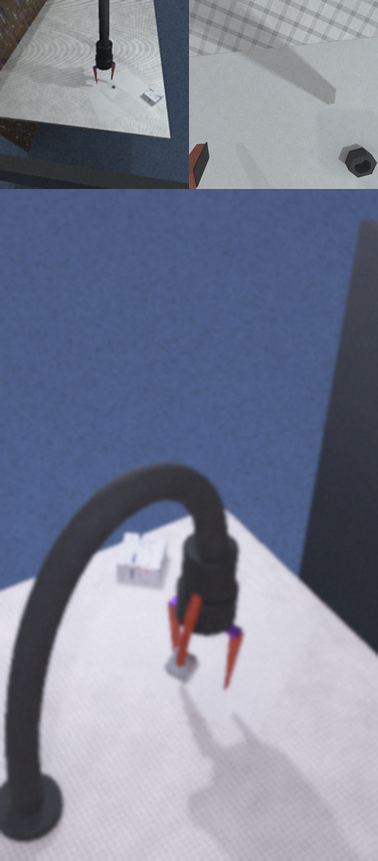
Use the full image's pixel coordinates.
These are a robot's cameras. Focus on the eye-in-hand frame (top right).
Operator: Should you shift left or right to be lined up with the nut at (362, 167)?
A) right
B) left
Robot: A
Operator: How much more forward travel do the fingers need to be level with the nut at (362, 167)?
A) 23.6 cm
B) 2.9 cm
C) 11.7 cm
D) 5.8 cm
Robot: B
